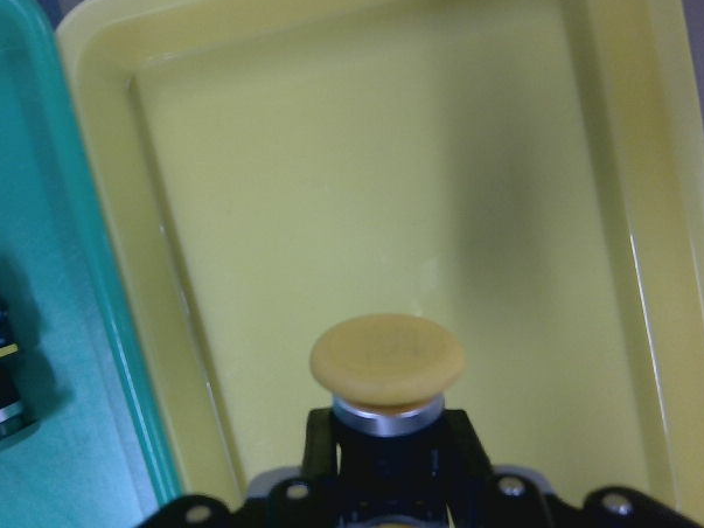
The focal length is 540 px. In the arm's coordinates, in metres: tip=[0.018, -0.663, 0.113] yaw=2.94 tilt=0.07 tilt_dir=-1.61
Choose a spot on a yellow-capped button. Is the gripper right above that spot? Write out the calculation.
Yellow-capped button: at (381, 359)
Spot straight below the gripper: (387, 443)
Gap right in the picture ≈ -0.002 m
Gap up in the picture ≈ 0.029 m
Picture right, in the arm's axes = (cos(yaw), sin(yaw)) = (cos(2.94), sin(2.94)) = (-0.980, 0.200)
Picture up, in the arm's axes = (-sin(yaw), cos(yaw)) = (-0.200, -0.980)
Move = gap right × picture right + gap up × picture up = -0.002 × (-0.980, 0.200) + 0.029 × (-0.200, -0.980) = (-0.004, -0.029) m
Goal = tip + move = (0.018, -0.663) + (-0.004, -0.029) = (0.014, -0.692) m
Length of the move = √((-0.004)² + (-0.029)²) = 0.029 m
Lined up (within 0.02 m)? 0.029 ≥ 0.02, so no
